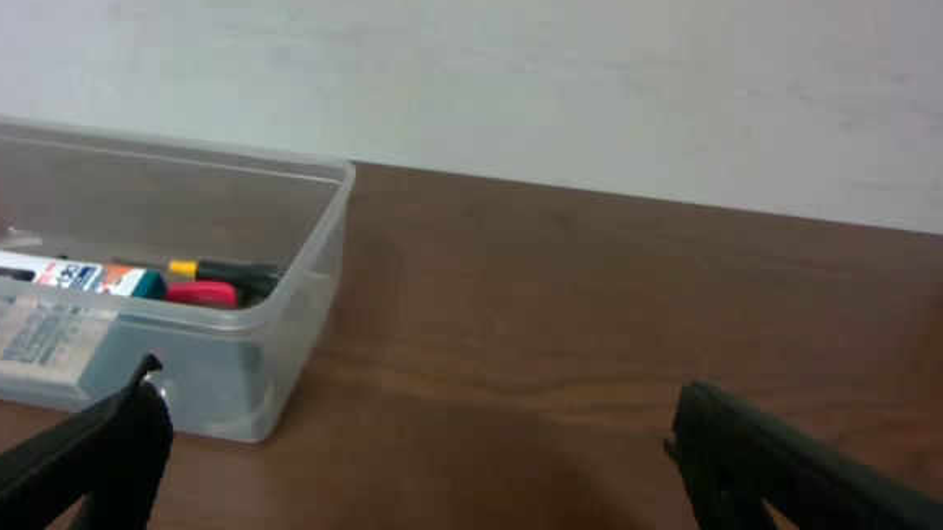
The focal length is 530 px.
(1) Relative to the gripper, how far over to the left or right is the screwdriver?
Solution: 11.8 cm to the left
(2) How far does the hand have to reach forward to get level with the screwdriver?
Solution: 25.5 cm
